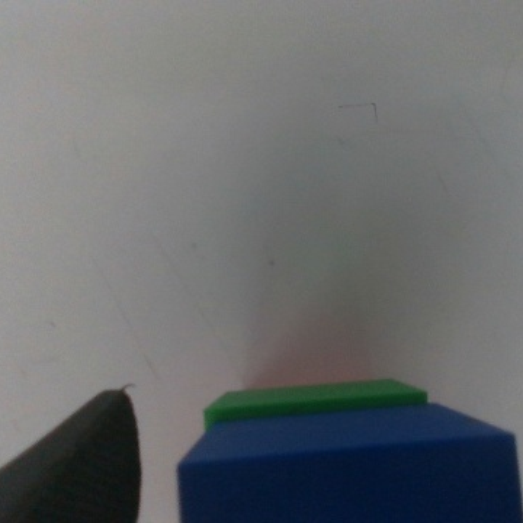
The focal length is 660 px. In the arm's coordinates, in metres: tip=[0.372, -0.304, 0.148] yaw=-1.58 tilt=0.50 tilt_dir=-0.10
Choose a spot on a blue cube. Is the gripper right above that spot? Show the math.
Blue cube: at (349, 468)
Going straight down, the gripper lands at: (324, 385)
Offset right in the picture ≈ 0.001 m
Offset up in the picture ≈ -0.011 m
Picture right, in the arm's axes = (cos(yaw), sin(yaw)) = (cos(-1.58), sin(-1.58)) = (-0.009, -1.000)
Picture up, in the arm's axes = (-sin(yaw), cos(yaw)) = (1.000, -0.009)
Move = offset right × picture right + offset up × picture up = 0.001 × (-0.009, -1.000) + (-0.011) × (1.000, -0.009) = (-0.011, -0.001) m
Goal = tip + move = (0.372, -0.304) + (-0.011, -0.001) = (0.361, -0.305) m
Distance to move = √((-0.011)² + (-0.001)²) = 0.011 m
Lined up (within 0.02 m)? 0.011 < 0.02, so yes
